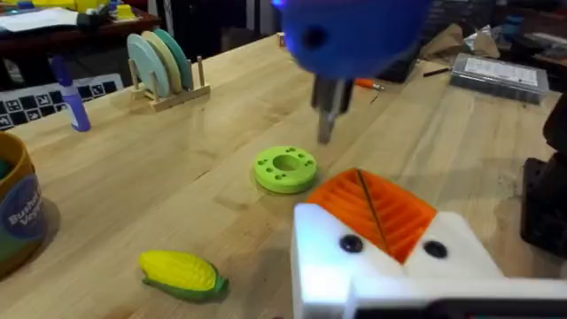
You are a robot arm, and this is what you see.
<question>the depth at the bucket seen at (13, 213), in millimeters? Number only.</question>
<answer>288</answer>
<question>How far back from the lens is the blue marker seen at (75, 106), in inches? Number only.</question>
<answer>19.7</answer>
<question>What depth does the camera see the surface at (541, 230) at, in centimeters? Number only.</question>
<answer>38.3</answer>
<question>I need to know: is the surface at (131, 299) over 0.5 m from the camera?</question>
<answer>no</answer>
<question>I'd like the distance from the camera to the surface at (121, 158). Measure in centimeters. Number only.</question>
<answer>47.0</answer>
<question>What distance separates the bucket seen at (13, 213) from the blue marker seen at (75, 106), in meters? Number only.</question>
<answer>0.263</answer>
